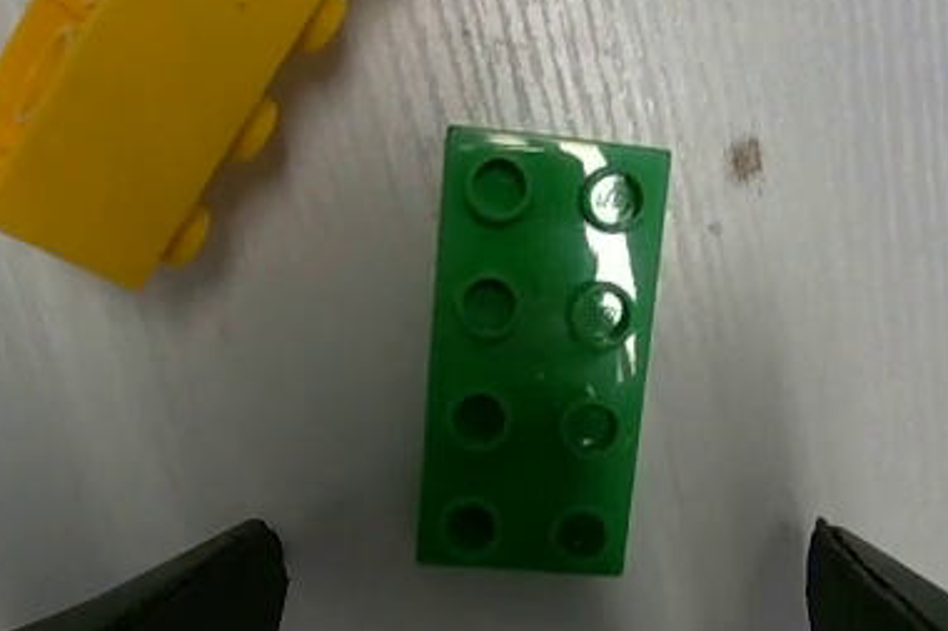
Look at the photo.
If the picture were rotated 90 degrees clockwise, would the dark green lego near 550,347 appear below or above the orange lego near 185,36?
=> Below.
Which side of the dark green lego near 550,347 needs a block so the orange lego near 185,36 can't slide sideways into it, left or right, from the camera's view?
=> Left.
